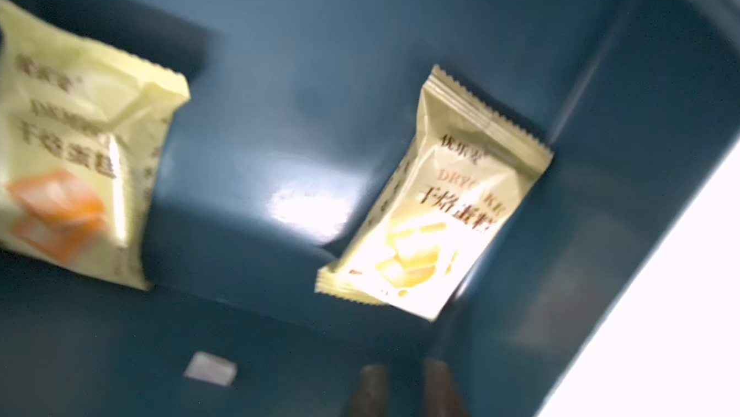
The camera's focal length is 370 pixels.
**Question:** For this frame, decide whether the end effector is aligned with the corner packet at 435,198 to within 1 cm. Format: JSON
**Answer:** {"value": false}

